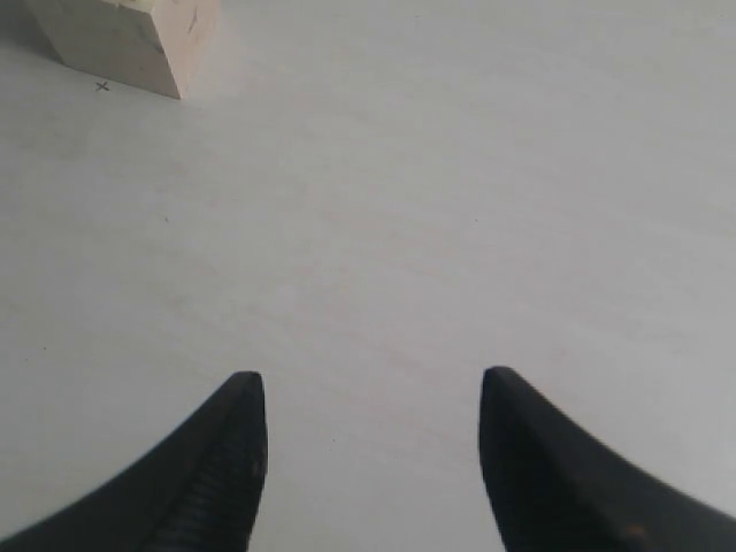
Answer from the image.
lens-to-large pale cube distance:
13.1 inches.
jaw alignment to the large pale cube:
Left 5.2 inches, then up 2.8 inches.
